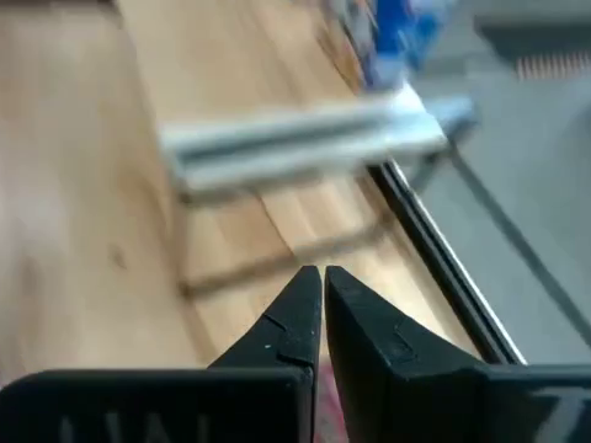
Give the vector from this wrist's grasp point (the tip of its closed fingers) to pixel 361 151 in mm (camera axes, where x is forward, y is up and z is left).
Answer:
(153, 63, -34)

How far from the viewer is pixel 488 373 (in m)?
0.04

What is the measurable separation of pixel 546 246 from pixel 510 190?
0.922 ft

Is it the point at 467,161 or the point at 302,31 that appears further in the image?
the point at 467,161

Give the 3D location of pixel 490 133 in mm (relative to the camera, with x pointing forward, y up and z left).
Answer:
(1915, 425, -940)

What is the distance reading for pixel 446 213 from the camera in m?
1.59

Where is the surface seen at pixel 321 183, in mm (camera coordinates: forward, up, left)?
(432, 41, -28)

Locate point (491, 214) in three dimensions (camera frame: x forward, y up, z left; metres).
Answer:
(1.641, 0.029, -0.807)

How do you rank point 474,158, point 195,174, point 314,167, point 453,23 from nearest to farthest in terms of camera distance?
point 195,174 < point 314,167 < point 474,158 < point 453,23

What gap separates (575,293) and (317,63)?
167.1 centimetres

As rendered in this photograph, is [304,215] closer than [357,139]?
No

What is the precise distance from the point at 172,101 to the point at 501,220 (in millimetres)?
1670

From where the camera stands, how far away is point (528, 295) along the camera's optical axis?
147.5 centimetres

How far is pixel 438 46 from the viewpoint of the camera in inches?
87.11

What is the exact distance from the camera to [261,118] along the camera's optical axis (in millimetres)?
258

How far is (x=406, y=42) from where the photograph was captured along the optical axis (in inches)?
10.38

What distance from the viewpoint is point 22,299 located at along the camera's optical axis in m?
0.30

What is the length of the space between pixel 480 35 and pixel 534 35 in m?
0.46

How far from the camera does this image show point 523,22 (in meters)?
2.60

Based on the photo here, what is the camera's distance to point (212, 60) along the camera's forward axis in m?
0.28

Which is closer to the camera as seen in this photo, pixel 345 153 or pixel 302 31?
pixel 345 153

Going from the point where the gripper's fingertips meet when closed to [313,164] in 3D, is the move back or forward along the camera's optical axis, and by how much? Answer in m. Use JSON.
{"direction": "forward", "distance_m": 0.138}

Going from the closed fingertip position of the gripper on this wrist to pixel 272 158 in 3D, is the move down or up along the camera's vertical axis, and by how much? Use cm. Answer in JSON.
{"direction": "up", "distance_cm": 5.6}

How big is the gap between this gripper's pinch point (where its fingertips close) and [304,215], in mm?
298

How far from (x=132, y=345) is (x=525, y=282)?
1.56 m

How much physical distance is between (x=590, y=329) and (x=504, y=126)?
39.65 inches

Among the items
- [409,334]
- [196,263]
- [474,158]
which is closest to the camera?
[409,334]
